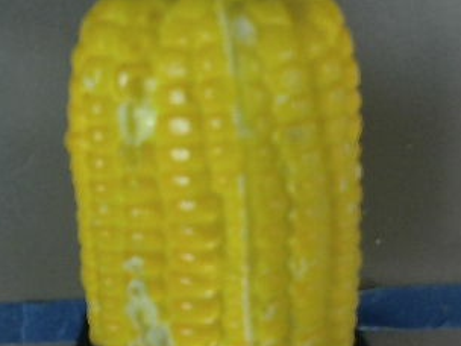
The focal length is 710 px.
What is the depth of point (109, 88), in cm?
11.7
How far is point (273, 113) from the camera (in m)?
0.114
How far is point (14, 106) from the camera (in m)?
0.163
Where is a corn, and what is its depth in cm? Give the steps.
Pixel: (214, 122)
Endpoints: (78, 210), (358, 210)
Size in the image = 358 - 78 = 280 px
Actual size: about 4.9 cm
Depth = focal length * actual size / size in the image = 710 * 4.9 / 280 = 12.4 cm
